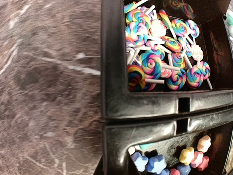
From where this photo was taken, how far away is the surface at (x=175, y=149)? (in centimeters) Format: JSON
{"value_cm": 13}
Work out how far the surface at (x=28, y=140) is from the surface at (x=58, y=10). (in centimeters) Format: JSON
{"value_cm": 17}
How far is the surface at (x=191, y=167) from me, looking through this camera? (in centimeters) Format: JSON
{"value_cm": 12}
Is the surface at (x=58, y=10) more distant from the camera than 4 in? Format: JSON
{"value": true}
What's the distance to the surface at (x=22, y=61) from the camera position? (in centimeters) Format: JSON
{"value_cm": 13}
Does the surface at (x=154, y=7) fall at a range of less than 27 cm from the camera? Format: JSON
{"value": true}
